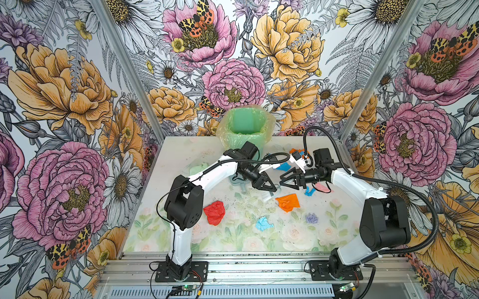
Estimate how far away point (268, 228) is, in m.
0.86
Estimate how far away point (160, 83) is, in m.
0.97
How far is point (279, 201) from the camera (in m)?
0.94
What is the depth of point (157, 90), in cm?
100.4
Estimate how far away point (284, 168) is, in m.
1.08
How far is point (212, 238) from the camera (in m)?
0.84
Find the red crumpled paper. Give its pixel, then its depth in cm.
(215, 211), 88.7 cm
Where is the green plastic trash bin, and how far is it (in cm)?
(255, 125), 109.2 cm
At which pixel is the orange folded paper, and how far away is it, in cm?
(287, 203), 91.3 cm
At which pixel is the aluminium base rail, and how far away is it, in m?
(248, 273), 0.763 m
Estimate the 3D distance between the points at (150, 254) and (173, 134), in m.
0.71
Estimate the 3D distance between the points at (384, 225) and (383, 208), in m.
0.04
